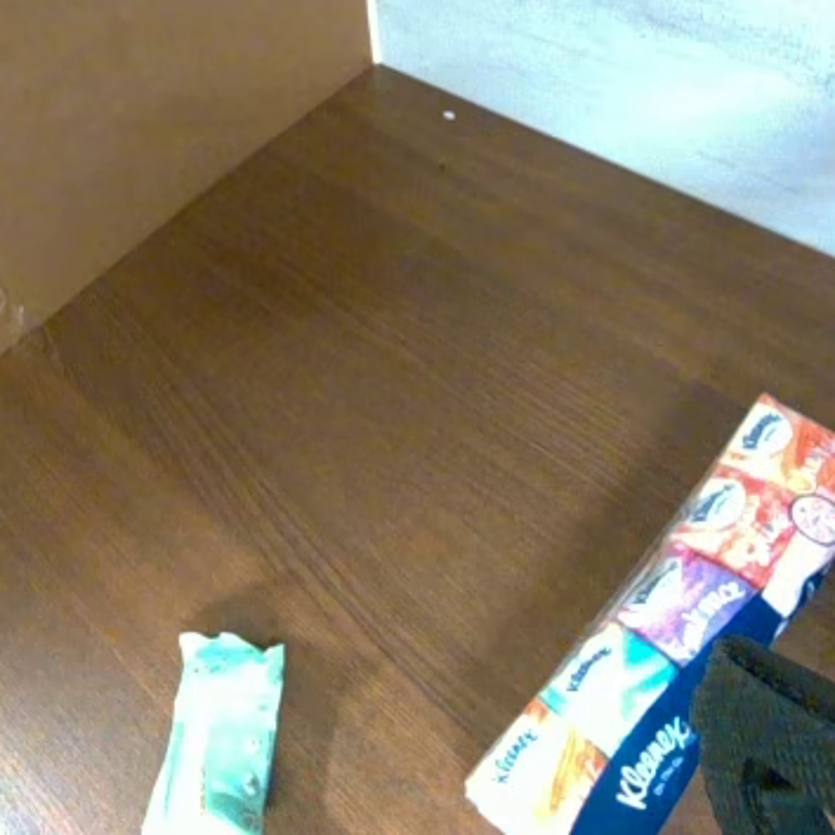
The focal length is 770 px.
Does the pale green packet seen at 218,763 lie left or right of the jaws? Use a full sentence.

With respect to the fingers, the pale green packet seen at 218,763 is located on the left.

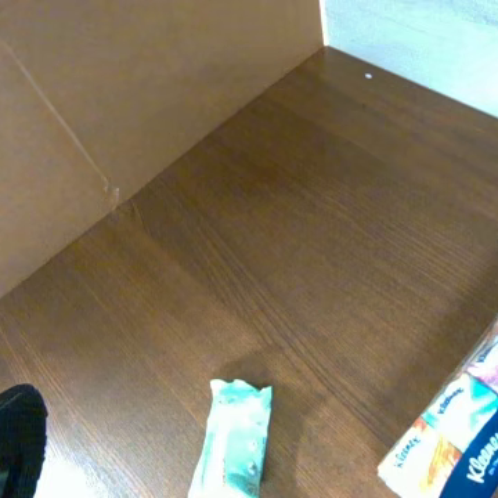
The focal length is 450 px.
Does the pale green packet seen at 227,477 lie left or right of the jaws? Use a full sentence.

With respect to the fingers, the pale green packet seen at 227,477 is located on the left.

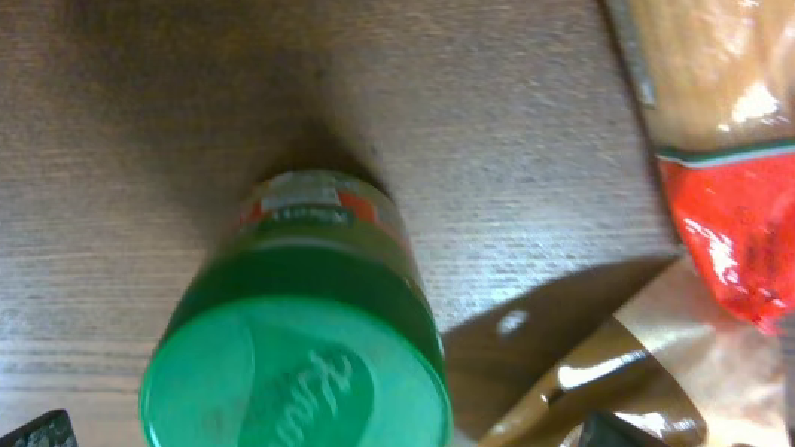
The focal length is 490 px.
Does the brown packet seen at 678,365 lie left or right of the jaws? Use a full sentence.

With respect to the fingers, the brown packet seen at 678,365 is located on the right.

